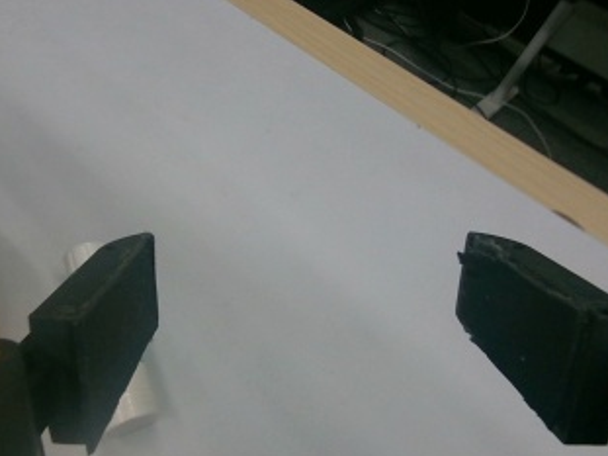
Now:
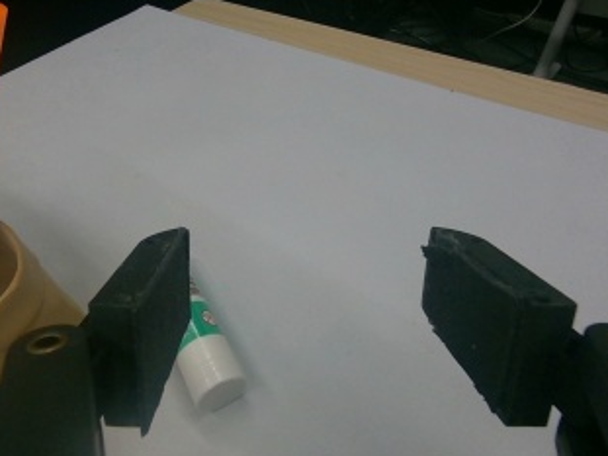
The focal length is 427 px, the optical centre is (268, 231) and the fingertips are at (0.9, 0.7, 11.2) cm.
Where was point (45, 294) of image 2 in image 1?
out of view
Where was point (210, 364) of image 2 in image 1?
[125, 396]
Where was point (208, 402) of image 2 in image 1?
[116, 432]
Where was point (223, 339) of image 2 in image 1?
[144, 367]
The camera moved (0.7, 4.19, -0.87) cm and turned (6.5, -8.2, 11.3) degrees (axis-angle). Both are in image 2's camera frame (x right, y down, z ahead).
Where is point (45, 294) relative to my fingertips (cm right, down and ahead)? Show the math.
Same point in image 1: out of view, so can't triangulate
Depth by eye ≈ 18.6 cm
Right of the camera = (x − centre x) × depth / focal length = (45 − 268) × 18.6 / 427 = -9.7 cm
Down from the camera = (y − centre y) × depth / focal length = (294 − 231) × 18.6 / 427 = 2.7 cm
From the fingertips = (right, down, depth) − fingertips = (-9.7, 2.7, 18.6) − (0.9, 0.7, 11.2) = (-10.6, 2.0, 7.4) cm
Between the fingers? no
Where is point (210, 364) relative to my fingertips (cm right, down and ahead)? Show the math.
Same point in image 1: (125, 396)
Lens distortion: small
With the camera's turn undone = (125, 396) rotated by (-6.5, 8.2, -11.3) degrees = (224, 468)
Disparity in y = 468 − 364 = 104 px
Pixels from centre = 468 − 231 = 237 px
Depth = (focal length × move down − pixels from centre × move ahead) / disparity = (427 × 4.19 − 237 × (-0.87)) / 104 = (1789.13 − (-206.19)) / 104 = 1995.32 / 104 = 19.2 cm
Right of the camera = (x − centre x) × depth / focal length = (210 − 268) × 19.2 / 427 = -2.6 cm
Down from the camera = (y − centre y) × depth / focal length = (364 − 231) × 19.2 / 427 = 6.0 cm
From the fingertips = (right, down, depth) − fingertips = (-2.6, 6.0, 19.2) − (0.9, 0.7, 11.2) = (-3.5, 5.3, 8.0) cm
Between the fingers? no
